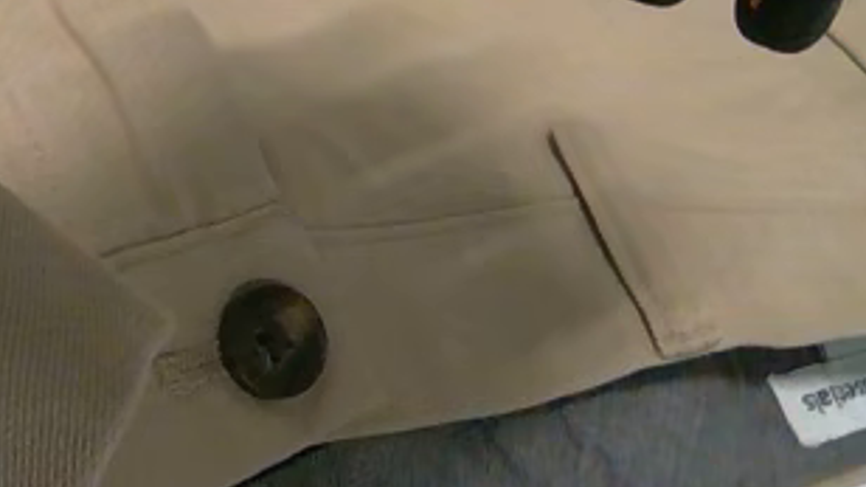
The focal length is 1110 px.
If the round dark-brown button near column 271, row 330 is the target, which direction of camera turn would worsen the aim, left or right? right
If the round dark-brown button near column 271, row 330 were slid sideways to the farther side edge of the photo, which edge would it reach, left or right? right
